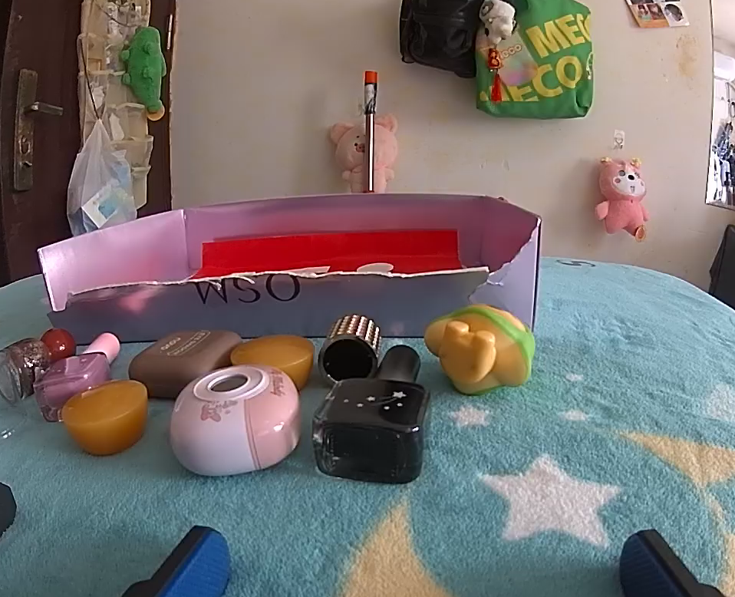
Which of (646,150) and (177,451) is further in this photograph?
(646,150)

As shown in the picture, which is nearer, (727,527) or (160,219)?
(727,527)

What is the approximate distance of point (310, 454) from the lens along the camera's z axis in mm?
150

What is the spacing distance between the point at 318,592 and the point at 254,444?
52mm

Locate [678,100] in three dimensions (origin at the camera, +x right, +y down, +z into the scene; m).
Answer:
(0.914, -0.682, 1.143)

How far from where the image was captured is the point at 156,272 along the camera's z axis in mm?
418

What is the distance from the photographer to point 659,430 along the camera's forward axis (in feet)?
0.49

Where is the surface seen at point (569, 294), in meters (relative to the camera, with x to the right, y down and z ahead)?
(0.155, -0.008, 0.342)

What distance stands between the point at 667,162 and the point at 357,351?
1.44m

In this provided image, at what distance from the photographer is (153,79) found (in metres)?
1.05

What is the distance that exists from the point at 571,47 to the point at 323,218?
996mm

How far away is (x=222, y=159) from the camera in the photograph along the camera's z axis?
1.42m

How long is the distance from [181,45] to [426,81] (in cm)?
82.0

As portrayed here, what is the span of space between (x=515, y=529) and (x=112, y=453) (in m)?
0.14

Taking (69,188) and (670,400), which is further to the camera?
(69,188)

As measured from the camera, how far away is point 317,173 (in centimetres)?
139.3

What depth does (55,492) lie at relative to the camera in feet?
0.42

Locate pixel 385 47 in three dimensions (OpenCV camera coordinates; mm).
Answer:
(30, -752, 1259)

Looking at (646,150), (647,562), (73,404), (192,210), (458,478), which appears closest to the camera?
(647,562)

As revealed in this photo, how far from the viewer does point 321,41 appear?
1279 millimetres

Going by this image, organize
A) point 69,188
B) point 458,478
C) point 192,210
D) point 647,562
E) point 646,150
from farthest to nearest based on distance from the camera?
point 646,150
point 69,188
point 192,210
point 458,478
point 647,562

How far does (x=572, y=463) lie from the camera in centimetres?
13.5

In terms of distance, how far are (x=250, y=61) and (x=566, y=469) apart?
150.9 cm
